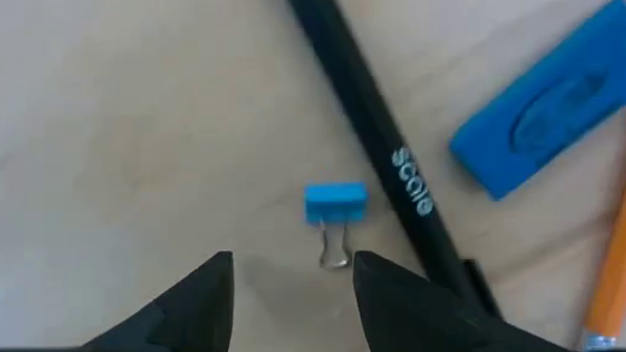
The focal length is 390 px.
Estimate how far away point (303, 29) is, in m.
0.095
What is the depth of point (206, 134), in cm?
10.6
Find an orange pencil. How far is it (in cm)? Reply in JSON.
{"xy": [618, 269], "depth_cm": 10.6}
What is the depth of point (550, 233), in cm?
10.8
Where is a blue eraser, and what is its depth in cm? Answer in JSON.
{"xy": [545, 100], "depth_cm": 9.3}
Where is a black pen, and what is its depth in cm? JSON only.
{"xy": [378, 160], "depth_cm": 10.1}
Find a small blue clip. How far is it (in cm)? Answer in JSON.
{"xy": [334, 218], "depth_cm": 10.8}
